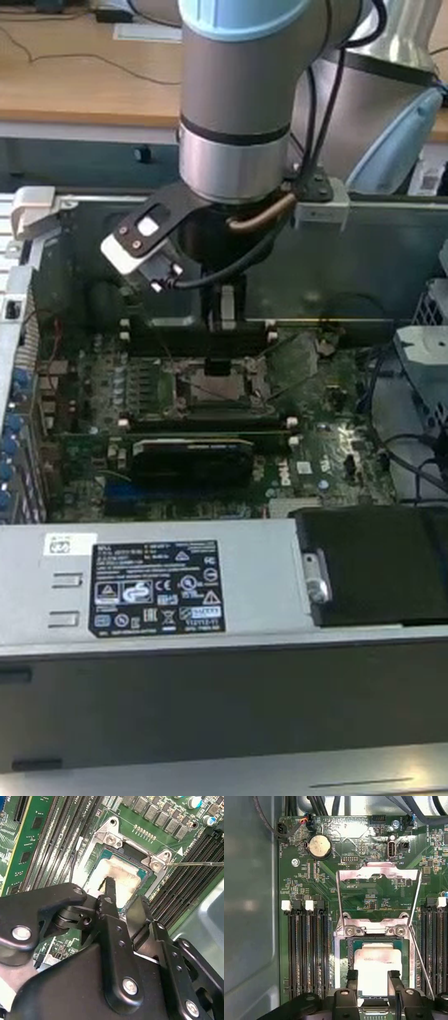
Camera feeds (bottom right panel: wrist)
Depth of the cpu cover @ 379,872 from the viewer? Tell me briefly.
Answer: About 7.2 inches.
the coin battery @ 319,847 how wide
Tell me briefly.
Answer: 0.9 inches
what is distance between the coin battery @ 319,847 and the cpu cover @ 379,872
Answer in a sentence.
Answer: I'd say 2.4 inches.
